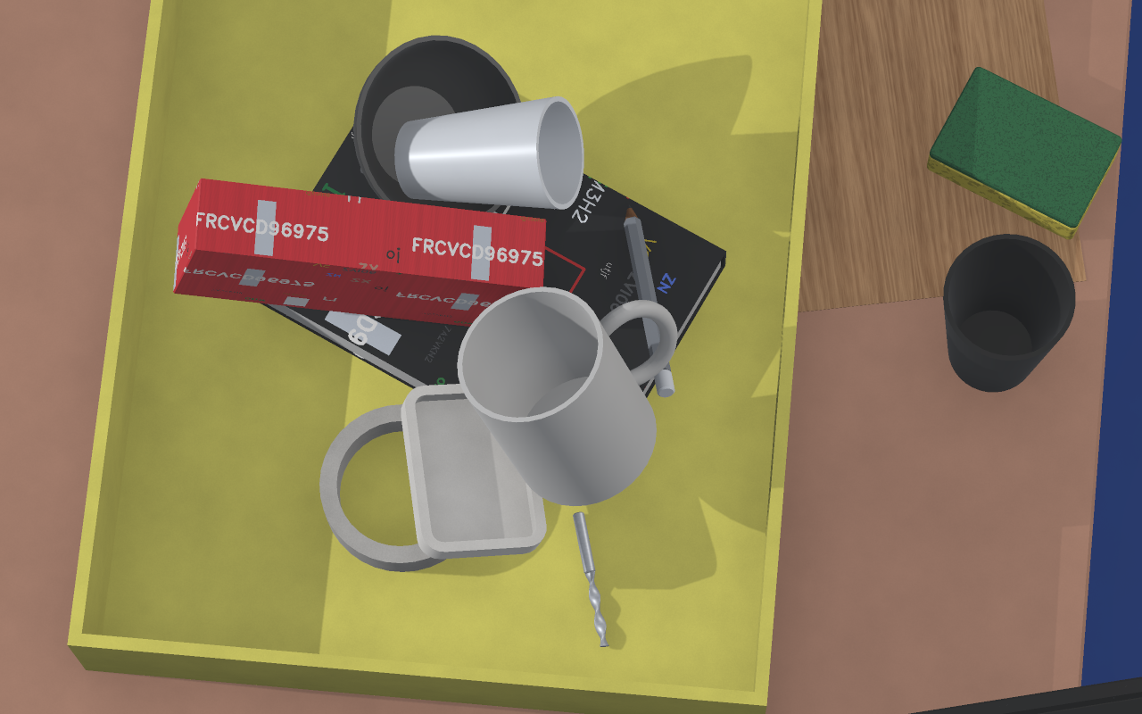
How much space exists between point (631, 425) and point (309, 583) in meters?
0.231

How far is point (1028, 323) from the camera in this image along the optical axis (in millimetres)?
2256

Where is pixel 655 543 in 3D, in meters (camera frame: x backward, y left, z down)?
(-2.233, -0.050, 0.111)

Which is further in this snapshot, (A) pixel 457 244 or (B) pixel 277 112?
(B) pixel 277 112

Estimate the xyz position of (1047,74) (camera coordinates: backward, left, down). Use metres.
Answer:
(-2.311, -0.293, -0.173)

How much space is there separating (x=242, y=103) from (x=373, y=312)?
0.183m

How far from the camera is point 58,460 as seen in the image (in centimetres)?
225.7

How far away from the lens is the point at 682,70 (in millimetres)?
2314

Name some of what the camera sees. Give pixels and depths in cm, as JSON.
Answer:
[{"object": "pencil", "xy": [646, 294], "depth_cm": 221.2}, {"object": "mug", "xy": [543, 370], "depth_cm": 219.1}]

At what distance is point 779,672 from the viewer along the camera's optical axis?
221.4 cm

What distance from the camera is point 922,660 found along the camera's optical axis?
221.4cm

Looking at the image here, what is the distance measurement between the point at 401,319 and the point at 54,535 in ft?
0.798

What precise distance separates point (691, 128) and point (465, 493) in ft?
0.918

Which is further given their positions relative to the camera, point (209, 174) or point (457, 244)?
point (209, 174)

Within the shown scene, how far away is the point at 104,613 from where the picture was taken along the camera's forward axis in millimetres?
2228

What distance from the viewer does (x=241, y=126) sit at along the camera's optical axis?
2309 mm

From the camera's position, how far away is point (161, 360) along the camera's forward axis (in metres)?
2.270
